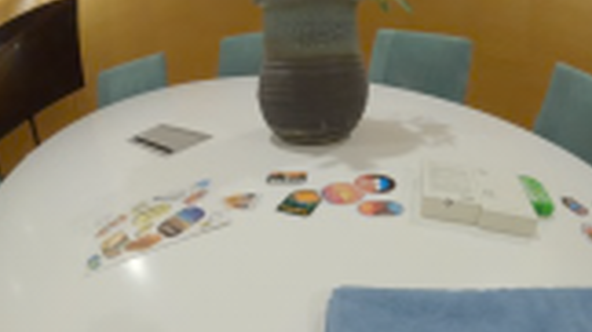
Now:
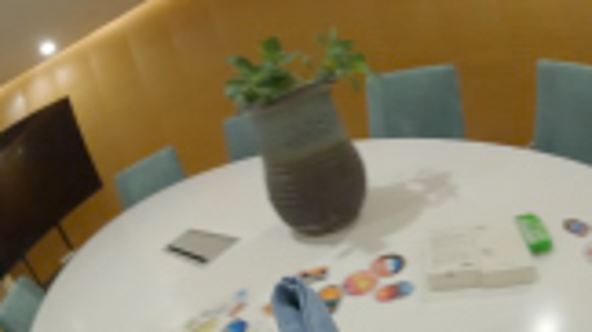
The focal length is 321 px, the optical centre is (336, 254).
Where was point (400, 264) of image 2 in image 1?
[389, 185]
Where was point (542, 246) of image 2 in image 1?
[544, 207]
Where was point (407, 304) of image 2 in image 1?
[394, 222]
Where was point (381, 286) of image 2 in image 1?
[366, 200]
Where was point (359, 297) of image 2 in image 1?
[339, 206]
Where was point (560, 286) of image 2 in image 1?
[559, 249]
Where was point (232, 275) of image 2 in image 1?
[196, 166]
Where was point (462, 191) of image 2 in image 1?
[460, 142]
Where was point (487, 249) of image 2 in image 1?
[489, 191]
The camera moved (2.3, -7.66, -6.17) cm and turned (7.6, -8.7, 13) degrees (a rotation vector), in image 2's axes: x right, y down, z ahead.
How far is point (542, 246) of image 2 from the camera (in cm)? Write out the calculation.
In image 1: (544, 207)
Lens distortion: too large to triangulate
Estimated depth ≈ 40.6 cm
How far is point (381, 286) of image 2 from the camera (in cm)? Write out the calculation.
In image 1: (366, 200)
Lens distortion: small
With the camera's turn undone = (366, 200) rotated by (-7.6, 8.7, -13) degrees = (407, 231)
Shift in y = 231 - 286 = -55 px
Pixels from centre = 231 - 254 = -23 px
Depth = (focal length * move down - pixels from centre * move ahead) / shift = (321 * (-7.66) - (-23) * (-6.17)) / (-55) = (-2458.86 - 141.91) / (-55) = -2600.77 / (-55) = 47.3 cm
